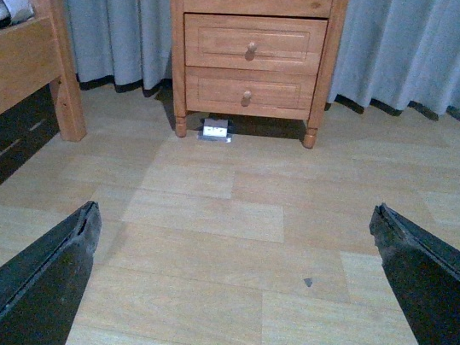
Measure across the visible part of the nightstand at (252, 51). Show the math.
Actual size ≈ 44.3 cm
Opposite edges: (172, 44), (335, 59)
Size in pixels = √((335 - 172)² + (59 - 44)²) = 164 px
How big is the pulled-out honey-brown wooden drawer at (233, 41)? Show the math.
Actual size ≈ 36.9 cm
Opposite edges: (185, 38), (321, 47)
Size in pixels = √((321 - 185)² + (47 - 38)²) = 136 px
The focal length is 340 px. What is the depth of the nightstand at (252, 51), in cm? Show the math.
Distance from the camera = focal length · actual size / size in pixels = 340 · 44.3 / 164 = 91.8 cm
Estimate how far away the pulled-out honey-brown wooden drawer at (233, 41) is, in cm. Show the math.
Distance from the camera = focal length · actual size / size in pixels = 340 · 36.9 / 136 = 92.2 cm
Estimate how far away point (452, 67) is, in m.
1.13
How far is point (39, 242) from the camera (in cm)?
8.0
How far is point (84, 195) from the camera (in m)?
0.90
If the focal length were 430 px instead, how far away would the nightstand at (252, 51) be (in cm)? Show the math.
Distance from the camera = focal length · actual size / size in pixels = 430 · 44.3 / 164 = 116.2 cm
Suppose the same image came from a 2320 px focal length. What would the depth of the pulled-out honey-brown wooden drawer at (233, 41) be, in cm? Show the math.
Distance from the camera = focal length · actual size / size in pixels = 2320 · 36.9 / 136 = 629.5 cm
